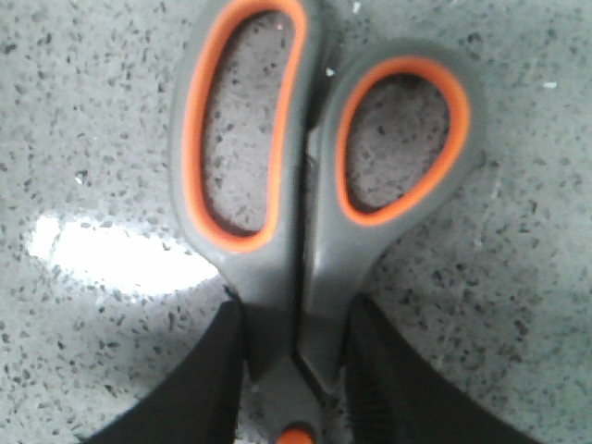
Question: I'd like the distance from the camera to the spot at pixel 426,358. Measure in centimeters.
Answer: Approximately 13.0 cm.

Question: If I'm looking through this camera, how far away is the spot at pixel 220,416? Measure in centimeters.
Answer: That's 7.6 cm.

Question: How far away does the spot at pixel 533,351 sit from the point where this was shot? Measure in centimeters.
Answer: Roughly 13.1 cm from the viewpoint.

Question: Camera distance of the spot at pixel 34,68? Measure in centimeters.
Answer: Around 12.2 cm.

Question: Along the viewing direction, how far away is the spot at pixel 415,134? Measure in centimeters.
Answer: That's 12.3 cm.

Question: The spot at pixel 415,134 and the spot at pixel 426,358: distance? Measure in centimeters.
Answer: Somewhere around 6.3 cm.

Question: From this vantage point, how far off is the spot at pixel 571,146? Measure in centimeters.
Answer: 12.8 cm from the camera.

